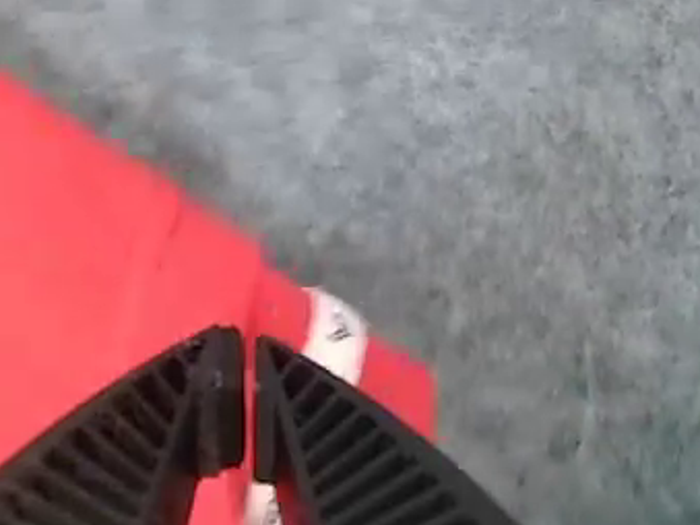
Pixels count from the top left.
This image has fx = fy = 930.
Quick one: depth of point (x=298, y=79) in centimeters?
17.2 cm.
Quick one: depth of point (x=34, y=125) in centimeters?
15.8 cm.
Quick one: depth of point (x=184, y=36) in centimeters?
16.5 cm.
